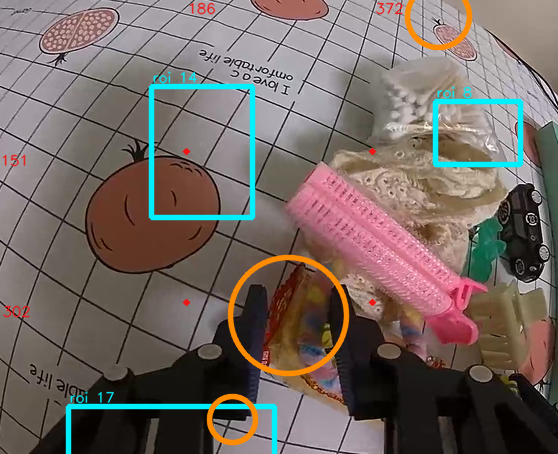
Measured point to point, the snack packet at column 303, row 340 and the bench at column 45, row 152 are 173 millimeters apart.
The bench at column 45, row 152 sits 139 millimeters from the camera.
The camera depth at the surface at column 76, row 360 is 115 millimeters.
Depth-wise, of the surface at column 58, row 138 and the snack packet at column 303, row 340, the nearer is the snack packet at column 303, row 340.
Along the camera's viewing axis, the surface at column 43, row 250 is 126 millimeters out.
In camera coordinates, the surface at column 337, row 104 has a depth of 190 millimeters.
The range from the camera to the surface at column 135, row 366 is 121 millimeters.
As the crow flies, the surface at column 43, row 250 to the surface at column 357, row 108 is 209 millimeters.
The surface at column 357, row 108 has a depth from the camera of 192 millimeters.
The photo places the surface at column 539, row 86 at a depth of 301 millimeters.
